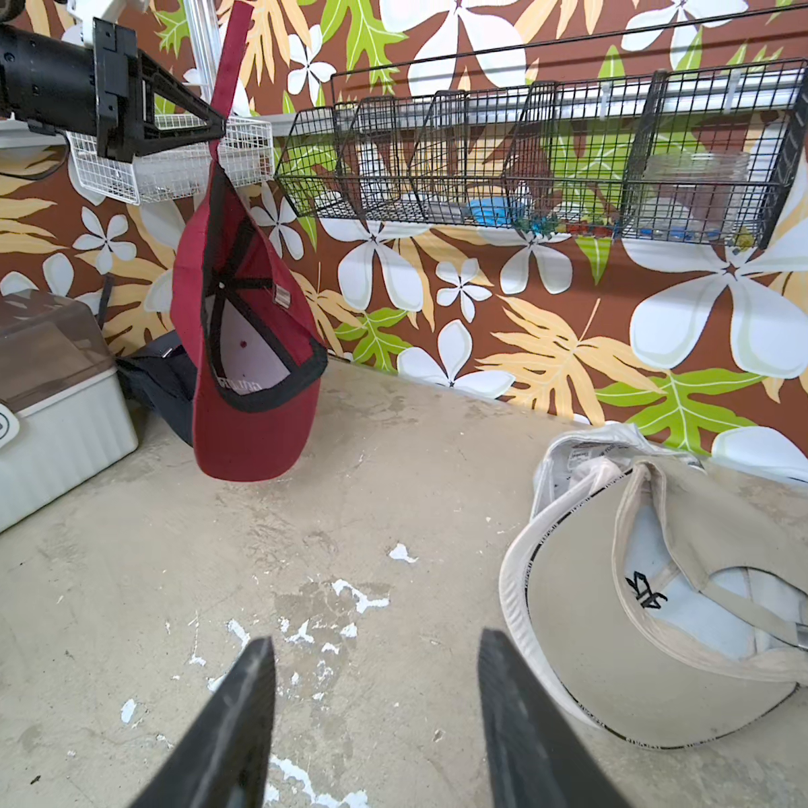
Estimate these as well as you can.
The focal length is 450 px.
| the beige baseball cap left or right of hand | Right |
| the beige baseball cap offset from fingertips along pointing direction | 21.0 cm |
